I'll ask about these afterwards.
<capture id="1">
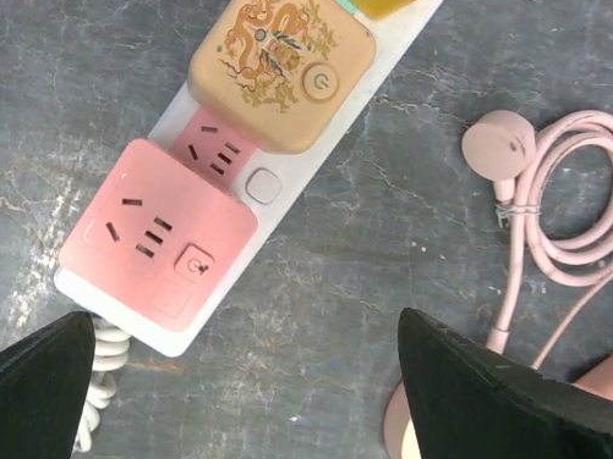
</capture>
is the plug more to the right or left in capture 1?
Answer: Left.
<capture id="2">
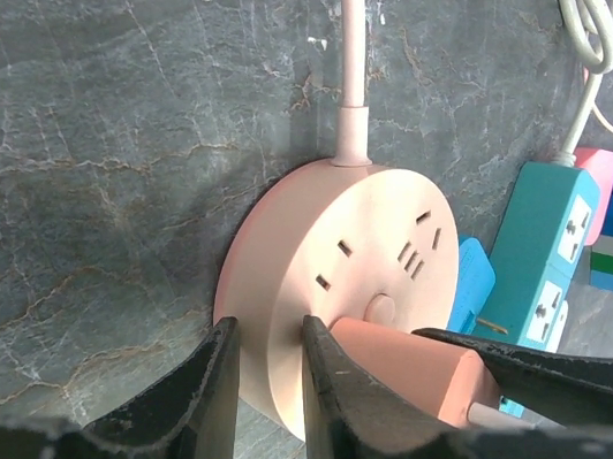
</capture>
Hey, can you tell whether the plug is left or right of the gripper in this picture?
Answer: Right.
